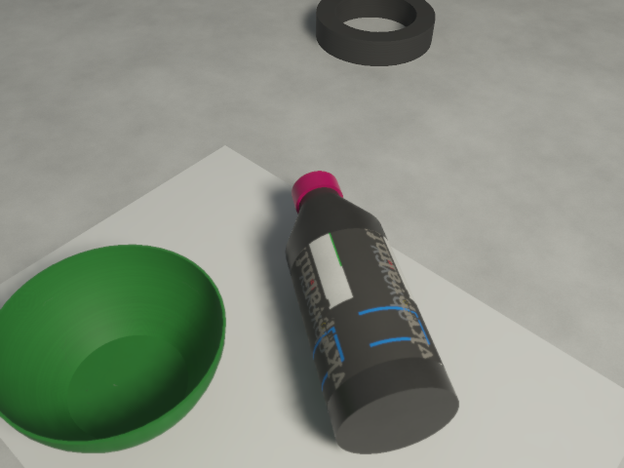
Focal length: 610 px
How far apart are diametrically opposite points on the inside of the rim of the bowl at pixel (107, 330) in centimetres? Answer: 10.4 centimetres
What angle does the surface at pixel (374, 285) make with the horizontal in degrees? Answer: 9 deg
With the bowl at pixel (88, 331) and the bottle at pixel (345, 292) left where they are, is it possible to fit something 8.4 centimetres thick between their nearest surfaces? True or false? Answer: false
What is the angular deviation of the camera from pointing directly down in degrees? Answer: 44 deg
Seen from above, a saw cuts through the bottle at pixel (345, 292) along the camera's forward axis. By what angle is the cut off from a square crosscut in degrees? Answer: 77 deg
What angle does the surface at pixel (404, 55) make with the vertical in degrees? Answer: 0 deg
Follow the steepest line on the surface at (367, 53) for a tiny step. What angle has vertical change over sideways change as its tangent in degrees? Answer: 90 deg
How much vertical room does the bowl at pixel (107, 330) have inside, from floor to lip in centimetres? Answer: 4.7 centimetres
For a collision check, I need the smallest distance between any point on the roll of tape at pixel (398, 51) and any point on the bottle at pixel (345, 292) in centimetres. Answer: 20.0 centimetres
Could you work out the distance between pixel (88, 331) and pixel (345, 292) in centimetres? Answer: 14.0 centimetres
